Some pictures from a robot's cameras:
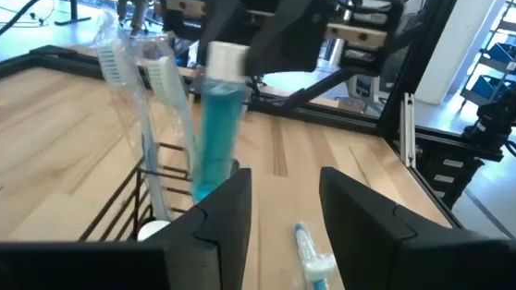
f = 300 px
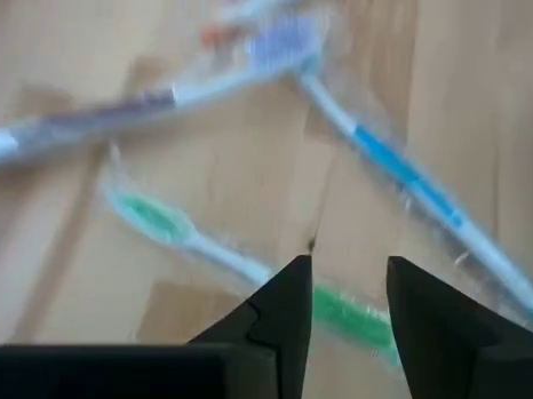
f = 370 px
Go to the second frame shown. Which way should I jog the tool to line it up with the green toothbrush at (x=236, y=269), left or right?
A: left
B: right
A
